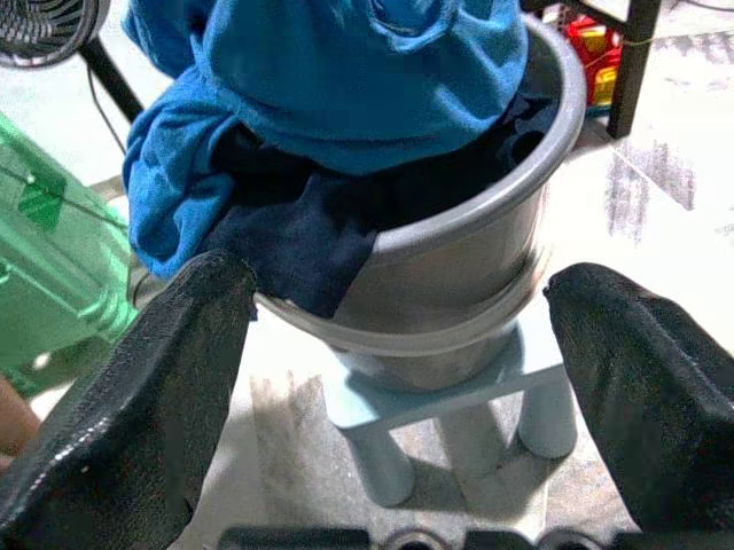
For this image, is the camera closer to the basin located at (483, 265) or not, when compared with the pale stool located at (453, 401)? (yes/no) Yes.
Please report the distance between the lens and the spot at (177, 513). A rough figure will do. Depth: 7 cm.
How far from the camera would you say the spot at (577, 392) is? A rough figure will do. It's roughly 10 cm from the lens.
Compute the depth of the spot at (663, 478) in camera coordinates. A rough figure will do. I'd say 7 cm.
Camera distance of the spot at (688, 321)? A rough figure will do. Roughly 7 cm.
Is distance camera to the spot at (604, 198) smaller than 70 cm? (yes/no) No.
